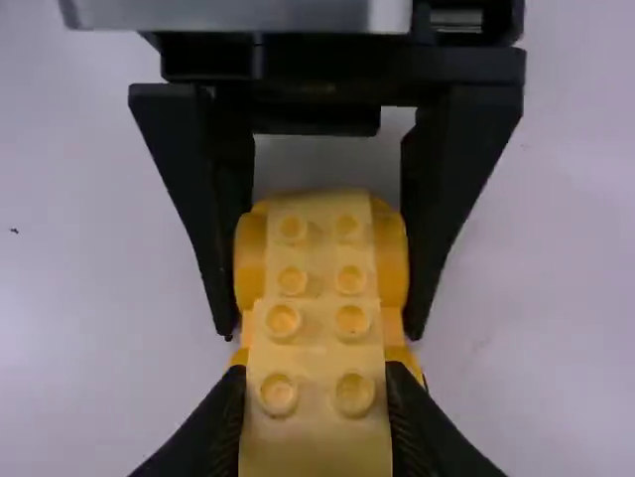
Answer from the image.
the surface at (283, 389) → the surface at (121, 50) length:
21cm.
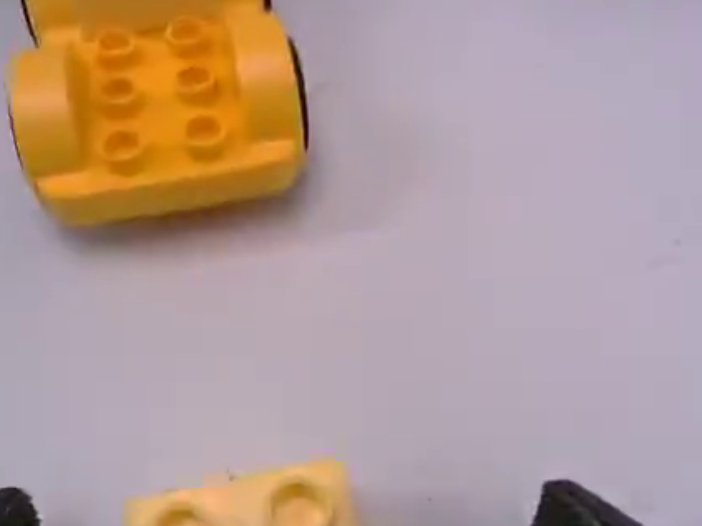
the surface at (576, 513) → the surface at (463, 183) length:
9cm.
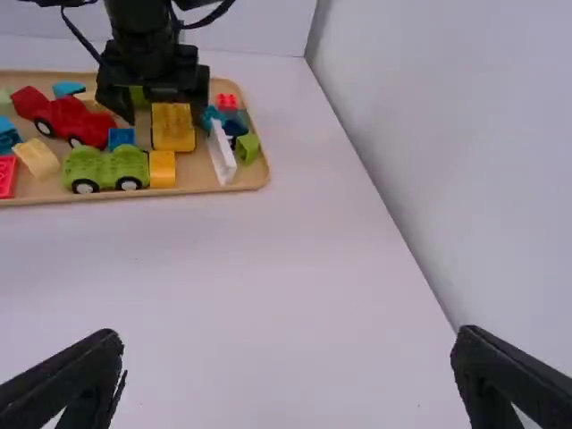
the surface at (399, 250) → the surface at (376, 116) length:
24cm.
